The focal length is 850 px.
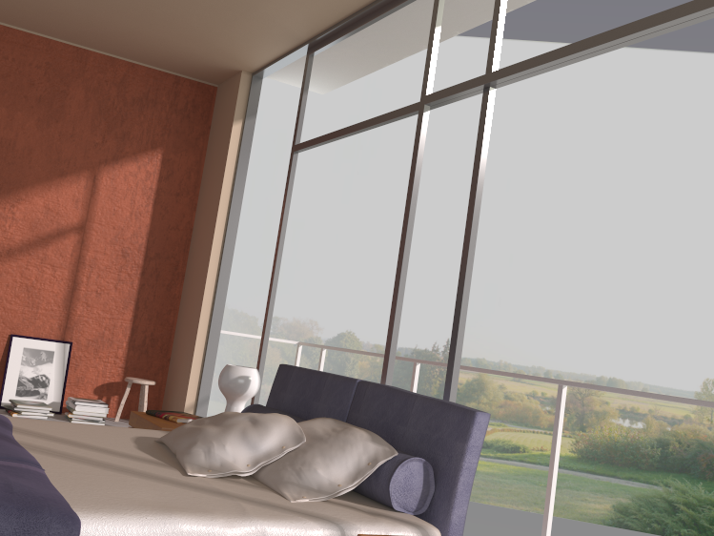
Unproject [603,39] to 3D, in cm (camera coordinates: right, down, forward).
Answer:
(95, -88, 324)

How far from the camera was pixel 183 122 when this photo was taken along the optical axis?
280 inches

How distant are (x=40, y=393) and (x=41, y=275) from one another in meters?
0.90

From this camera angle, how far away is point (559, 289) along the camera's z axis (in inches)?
892

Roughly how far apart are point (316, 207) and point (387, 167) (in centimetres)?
232

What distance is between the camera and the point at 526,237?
2298 cm

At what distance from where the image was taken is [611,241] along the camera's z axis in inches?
888

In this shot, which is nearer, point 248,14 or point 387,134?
point 248,14

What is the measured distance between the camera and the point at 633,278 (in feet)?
73.3

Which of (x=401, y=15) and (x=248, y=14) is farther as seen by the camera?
(x=248, y=14)

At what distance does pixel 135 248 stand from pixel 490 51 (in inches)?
154

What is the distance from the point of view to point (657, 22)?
3009mm

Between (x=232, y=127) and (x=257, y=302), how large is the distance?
57.9ft

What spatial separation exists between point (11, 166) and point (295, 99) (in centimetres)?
1874

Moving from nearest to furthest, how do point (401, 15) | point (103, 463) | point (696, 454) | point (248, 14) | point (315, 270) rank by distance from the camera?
point (103, 463) < point (401, 15) < point (248, 14) < point (696, 454) < point (315, 270)

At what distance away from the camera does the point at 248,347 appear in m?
24.0

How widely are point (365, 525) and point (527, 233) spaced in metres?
21.0

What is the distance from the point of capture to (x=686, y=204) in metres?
22.3

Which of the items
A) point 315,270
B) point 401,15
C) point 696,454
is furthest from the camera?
point 315,270

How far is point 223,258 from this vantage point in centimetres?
662

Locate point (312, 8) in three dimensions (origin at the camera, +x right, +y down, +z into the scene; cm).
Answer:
(-28, -164, 528)

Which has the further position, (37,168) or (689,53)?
(689,53)

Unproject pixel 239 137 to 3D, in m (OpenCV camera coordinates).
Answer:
(-0.94, -1.04, 6.73)
